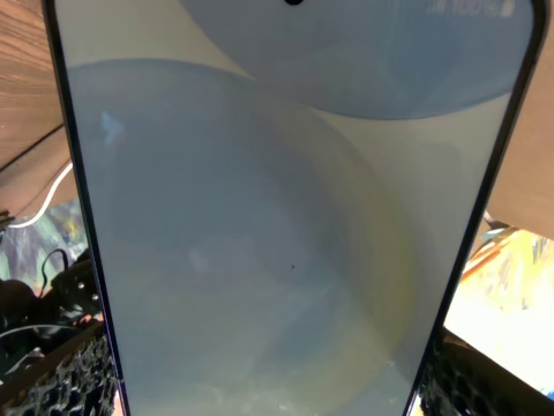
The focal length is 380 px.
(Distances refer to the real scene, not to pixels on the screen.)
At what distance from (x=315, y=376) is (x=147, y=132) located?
68 mm

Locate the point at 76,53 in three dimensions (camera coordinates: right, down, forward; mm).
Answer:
(-34, -26, 63)

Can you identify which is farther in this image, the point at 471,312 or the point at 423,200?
the point at 471,312

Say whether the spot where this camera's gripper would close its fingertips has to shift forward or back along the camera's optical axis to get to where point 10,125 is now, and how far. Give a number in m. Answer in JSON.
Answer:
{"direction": "forward", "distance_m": 0.320}

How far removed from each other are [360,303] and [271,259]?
2.2cm

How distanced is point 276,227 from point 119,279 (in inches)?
1.44

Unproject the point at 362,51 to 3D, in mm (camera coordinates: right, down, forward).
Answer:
(14, -26, 61)

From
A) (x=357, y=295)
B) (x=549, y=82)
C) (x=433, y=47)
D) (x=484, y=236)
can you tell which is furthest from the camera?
(x=484, y=236)

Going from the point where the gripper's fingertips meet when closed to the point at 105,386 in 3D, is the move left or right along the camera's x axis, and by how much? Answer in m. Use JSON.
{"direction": "left", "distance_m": 0.037}

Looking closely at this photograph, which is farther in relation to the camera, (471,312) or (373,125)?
(471,312)

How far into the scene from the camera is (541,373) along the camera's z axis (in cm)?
114.4

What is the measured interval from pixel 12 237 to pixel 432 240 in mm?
1018

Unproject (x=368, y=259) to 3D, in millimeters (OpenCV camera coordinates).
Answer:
(19, 11, 77)

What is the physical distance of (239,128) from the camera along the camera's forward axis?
68 millimetres

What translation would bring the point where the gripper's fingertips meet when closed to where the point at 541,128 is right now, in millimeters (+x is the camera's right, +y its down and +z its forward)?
(398, -152, 463)

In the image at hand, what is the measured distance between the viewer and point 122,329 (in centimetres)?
8.6

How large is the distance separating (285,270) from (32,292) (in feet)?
1.923

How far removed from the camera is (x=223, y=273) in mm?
80

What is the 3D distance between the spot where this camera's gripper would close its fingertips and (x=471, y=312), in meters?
1.195

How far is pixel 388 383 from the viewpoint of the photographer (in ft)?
0.295

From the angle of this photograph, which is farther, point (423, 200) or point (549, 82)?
point (549, 82)

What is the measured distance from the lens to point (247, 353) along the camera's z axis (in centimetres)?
8.8

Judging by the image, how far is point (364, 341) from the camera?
0.281ft

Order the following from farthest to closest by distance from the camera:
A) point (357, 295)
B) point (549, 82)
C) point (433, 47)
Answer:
point (549, 82), point (357, 295), point (433, 47)

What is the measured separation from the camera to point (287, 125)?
0.221 ft

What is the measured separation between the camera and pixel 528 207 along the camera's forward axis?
2.522ft

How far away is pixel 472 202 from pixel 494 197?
3.127ft
